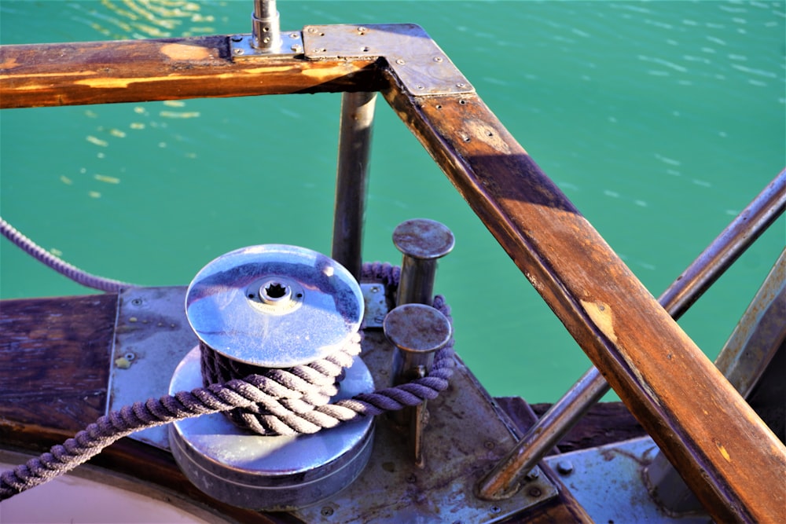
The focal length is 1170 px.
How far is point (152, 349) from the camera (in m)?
1.147
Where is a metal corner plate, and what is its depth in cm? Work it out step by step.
Location: (395, 50)
Endpoints: (304, 28), (474, 88)
Size in pixels = √((474 - 304)² + (88 - 28)²) = 180 px
Actual size ≈ 16.5 cm
Depth = focal length × actual size / size in pixels = 1170 × 16.5 / 180 = 107.2 cm
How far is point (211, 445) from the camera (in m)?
1.006
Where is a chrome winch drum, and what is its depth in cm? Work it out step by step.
Location: (273, 336)
Endpoints: (268, 508), (277, 244)
Size in pixels = √((277 - 268)² + (508 - 244)²) = 264 px
Actual size ≈ 22.8 cm
Depth = focal length × actual size / size in pixels = 1170 × 22.8 / 264 = 101.0 cm
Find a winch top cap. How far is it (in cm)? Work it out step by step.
Location: (273, 305)
Endpoints: (185, 304), (363, 305)
Size in pixels = √((363 - 185)² + (305 - 304)²) = 178 px
Actual size ≈ 15.2 cm
Depth = focal length × actual size / size in pixels = 1170 × 15.2 / 178 = 99.9 cm
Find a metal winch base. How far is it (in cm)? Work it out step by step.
Location: (269, 456)
Endpoints: (170, 447), (370, 455)
Size in pixels = √((370 - 170)² + (455 - 447)²) = 200 px
Actual size ≈ 17.3 cm
Depth = focal length × actual size / size in pixels = 1170 × 17.3 / 200 = 101.2 cm
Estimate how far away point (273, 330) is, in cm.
98.0
